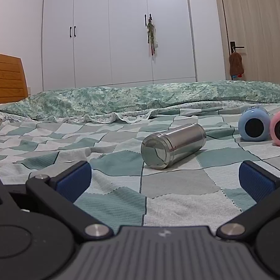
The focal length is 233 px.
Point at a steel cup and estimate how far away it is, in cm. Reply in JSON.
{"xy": [173, 146], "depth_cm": 40.7}
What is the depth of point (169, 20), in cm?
236.0
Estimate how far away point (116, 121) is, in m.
1.10
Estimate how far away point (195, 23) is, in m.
2.35
